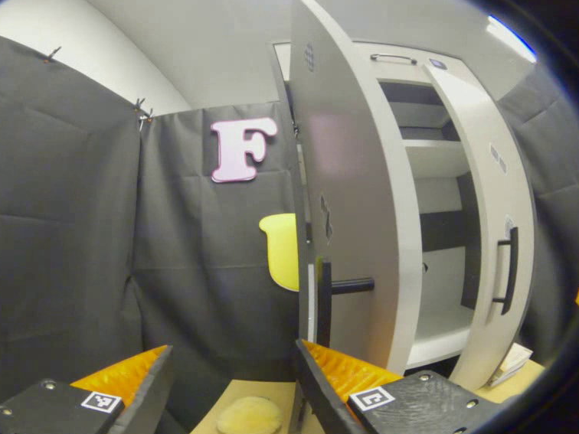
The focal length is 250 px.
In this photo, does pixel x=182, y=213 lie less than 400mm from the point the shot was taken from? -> No
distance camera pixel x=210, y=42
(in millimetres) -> It's 1753mm away.
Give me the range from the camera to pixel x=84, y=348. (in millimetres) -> 467mm from the camera.
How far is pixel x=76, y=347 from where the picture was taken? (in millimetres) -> Maybe 438mm.
